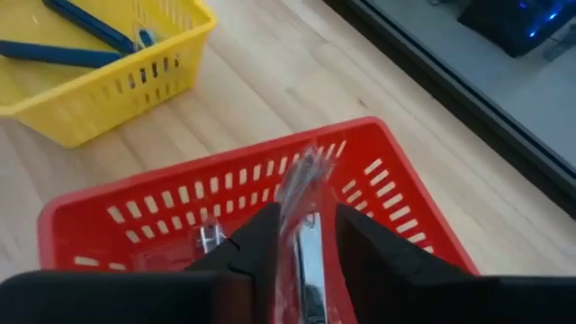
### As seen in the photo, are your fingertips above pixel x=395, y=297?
Yes.

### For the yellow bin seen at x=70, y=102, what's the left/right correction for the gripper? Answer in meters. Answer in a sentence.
The lateral move that lines the hand up with the yellow bin seen at x=70, y=102 is 0.109m left.

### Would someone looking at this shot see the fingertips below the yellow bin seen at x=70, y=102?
Yes.

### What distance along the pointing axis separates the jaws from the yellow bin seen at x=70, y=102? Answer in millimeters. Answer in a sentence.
In the gripper's forward direction, the gap from the tips to the yellow bin seen at x=70, y=102 measures 38mm.

